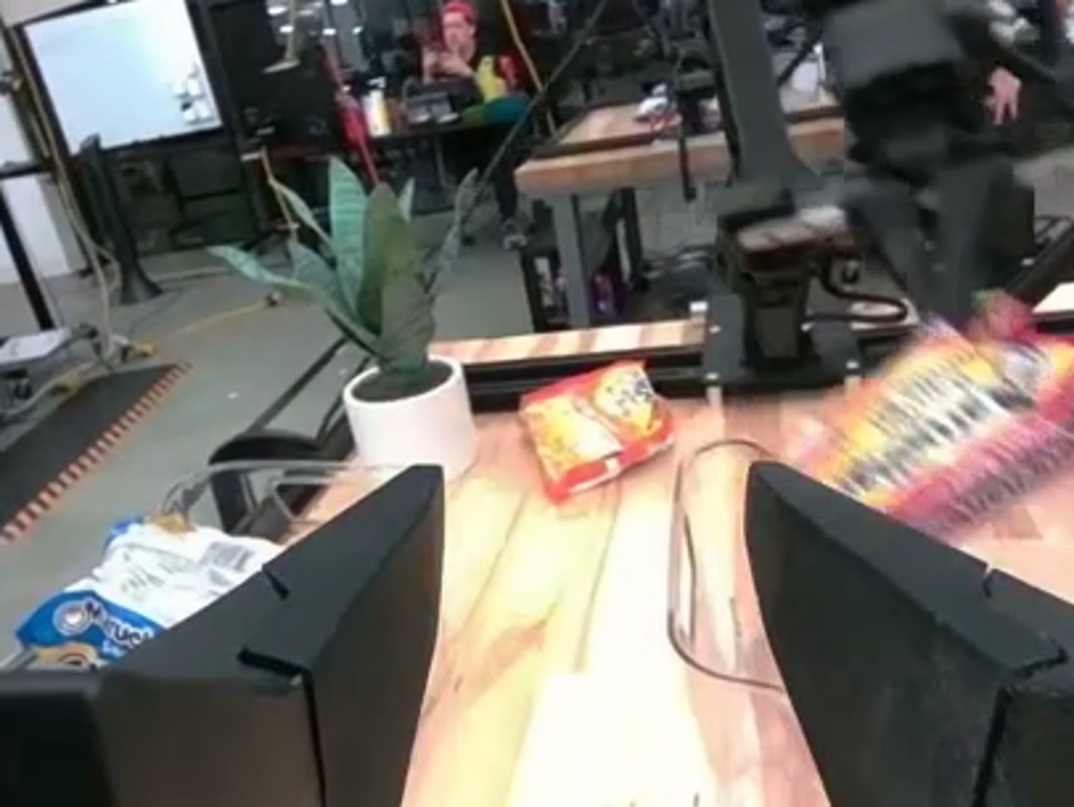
**In this photo, with respect to the orange Maruchan noodle packet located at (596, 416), does the white plant pot located at (413, 429) appear left or right? Answer in JSON.**
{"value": "left"}

**Is the orange Maruchan noodle packet thinner than 20 centimetres across? Answer in JSON.**
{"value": true}

